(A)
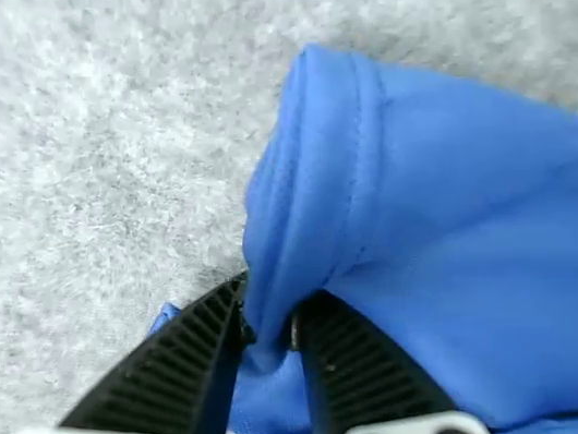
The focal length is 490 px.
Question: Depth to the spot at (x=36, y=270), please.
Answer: It's 0.160 meters away.

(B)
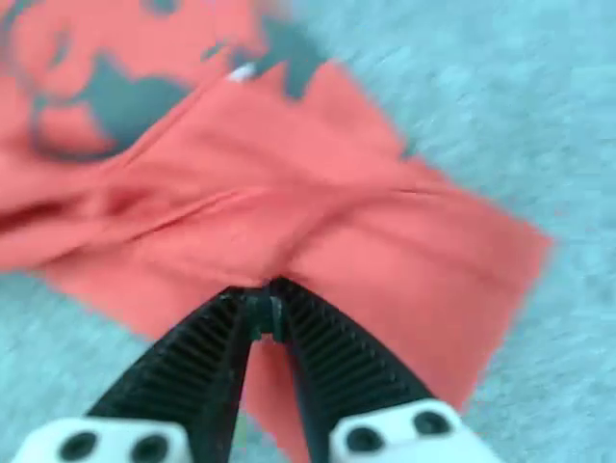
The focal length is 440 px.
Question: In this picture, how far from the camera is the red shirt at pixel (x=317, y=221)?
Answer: About 0.145 meters from the camera.

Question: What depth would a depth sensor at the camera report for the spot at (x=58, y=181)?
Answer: About 0.132 meters.

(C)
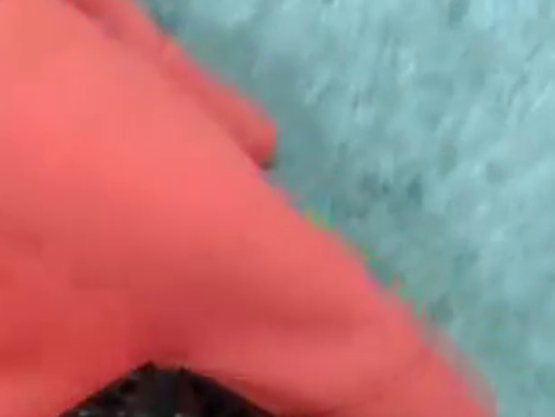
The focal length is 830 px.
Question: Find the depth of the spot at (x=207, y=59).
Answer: Estimated at 0.123 meters.

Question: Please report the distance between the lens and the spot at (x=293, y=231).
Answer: Looks like 0.122 meters.

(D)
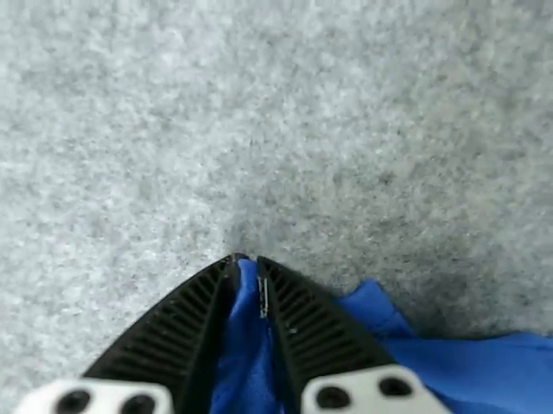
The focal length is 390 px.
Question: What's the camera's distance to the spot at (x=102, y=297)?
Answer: Depth: 0.123 meters.

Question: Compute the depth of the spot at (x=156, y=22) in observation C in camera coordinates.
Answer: Estimated at 0.121 meters.

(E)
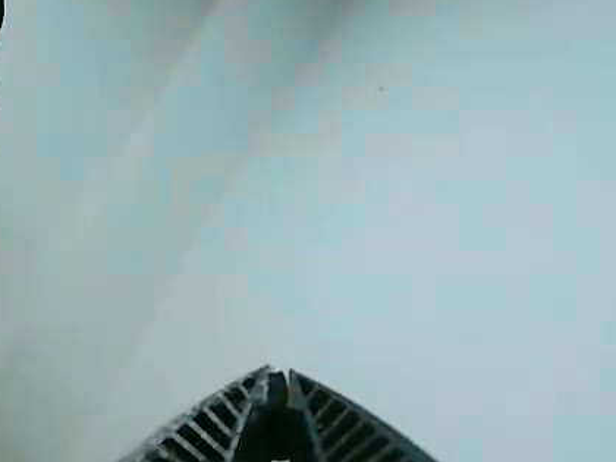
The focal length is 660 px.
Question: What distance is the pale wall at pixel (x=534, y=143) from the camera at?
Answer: It's roughly 0.458 meters from the lens.

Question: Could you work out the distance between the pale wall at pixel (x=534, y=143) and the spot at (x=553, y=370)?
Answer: 0.171 meters

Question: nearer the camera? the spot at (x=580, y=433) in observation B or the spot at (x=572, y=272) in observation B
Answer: The closer one is the spot at (x=572, y=272) in observation B.

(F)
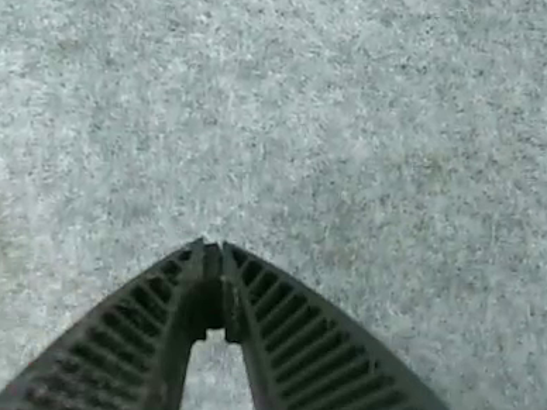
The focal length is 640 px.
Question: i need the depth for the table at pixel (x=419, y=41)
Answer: Close to 0.204 meters.

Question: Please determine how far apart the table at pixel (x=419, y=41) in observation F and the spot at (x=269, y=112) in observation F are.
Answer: It's about 0.054 meters.

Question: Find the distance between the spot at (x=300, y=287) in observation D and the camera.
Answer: Maybe 0.107 meters.

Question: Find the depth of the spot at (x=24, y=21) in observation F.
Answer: The camera is 0.194 meters from the spot at (x=24, y=21) in observation F.

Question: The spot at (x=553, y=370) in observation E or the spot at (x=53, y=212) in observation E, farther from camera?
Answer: The spot at (x=53, y=212) in observation E is the farther one.

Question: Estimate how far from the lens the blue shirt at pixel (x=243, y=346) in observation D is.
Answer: It's about 0.120 meters away.

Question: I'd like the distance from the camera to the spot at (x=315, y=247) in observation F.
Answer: I'd say 0.185 meters.

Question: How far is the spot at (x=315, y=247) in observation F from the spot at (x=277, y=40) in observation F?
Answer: Around 0.067 meters.

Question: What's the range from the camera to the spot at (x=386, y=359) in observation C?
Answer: The spot at (x=386, y=359) in observation C sits about 0.128 meters away.

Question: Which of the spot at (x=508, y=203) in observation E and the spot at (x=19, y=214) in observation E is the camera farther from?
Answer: The spot at (x=19, y=214) in observation E, I'd say.

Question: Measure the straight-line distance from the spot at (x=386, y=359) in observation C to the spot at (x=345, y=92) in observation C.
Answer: Roughly 0.041 meters in a straight line.

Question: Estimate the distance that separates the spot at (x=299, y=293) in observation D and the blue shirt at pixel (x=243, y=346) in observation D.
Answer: Roughly 0.029 meters in a straight line.

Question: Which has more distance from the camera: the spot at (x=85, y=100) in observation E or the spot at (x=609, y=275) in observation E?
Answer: The spot at (x=85, y=100) in observation E lies farther out.

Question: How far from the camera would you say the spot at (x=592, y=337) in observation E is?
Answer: Around 0.348 meters.

